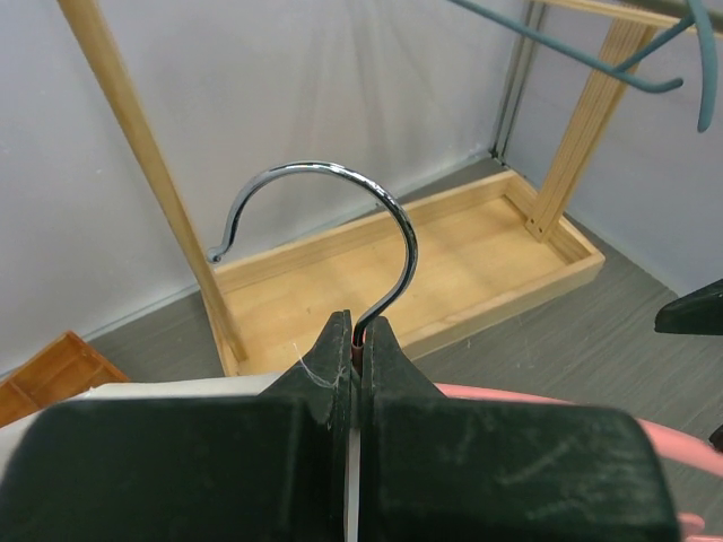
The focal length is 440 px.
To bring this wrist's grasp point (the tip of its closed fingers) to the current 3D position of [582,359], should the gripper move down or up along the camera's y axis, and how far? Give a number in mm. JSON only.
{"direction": "down", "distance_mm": 104}

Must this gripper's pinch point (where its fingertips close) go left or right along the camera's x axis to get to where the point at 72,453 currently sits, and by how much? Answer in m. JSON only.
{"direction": "left", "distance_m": 0.019}

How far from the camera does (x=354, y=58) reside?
2.024 ft

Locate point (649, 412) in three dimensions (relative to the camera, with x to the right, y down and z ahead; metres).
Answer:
(0.370, 0.180, 0.564)

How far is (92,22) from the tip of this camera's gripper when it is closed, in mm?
245

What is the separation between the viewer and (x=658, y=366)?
0.605 meters

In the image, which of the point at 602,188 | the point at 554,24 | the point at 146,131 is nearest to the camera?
the point at 146,131

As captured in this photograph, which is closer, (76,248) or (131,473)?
(131,473)

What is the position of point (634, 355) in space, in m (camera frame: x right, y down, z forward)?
(0.383, 0.116, 0.617)

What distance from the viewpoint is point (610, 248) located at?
29.23 inches

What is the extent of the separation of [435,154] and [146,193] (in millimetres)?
528

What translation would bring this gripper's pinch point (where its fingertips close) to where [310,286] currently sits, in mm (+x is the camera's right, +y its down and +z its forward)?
(-78, 4, 542)

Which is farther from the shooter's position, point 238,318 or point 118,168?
point 238,318

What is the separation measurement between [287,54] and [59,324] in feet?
1.611

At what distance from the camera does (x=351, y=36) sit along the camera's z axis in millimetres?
594

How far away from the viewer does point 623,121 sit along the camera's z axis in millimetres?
699

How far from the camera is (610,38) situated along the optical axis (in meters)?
0.501

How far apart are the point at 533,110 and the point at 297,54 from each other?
19.18 inches

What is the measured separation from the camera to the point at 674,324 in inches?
7.52

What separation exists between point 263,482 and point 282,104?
0.629m

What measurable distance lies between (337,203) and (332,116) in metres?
0.172

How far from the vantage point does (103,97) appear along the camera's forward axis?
0.474m

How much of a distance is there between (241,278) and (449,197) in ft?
1.216

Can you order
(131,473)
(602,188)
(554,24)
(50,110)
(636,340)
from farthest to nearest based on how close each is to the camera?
1. (602,188)
2. (554,24)
3. (636,340)
4. (50,110)
5. (131,473)

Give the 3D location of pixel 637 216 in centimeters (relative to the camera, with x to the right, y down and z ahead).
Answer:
(47.0, -9.7, 74.7)

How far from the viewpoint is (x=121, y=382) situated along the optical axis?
22.21 inches

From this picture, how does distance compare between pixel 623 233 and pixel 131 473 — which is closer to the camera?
pixel 131 473
